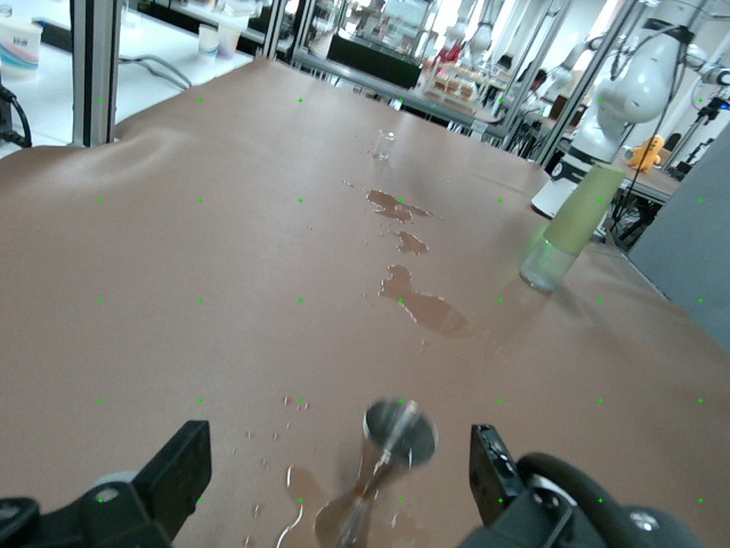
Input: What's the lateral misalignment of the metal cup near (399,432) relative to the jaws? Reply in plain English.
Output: Centering the tool tip on the metal cup near (399,432) calls for a sideways translation of 2.9 cm right.
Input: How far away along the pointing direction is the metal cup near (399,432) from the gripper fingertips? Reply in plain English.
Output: Looking down the gripper's axis, the fingertips are behind the metal cup near (399,432) by 10.4 cm.
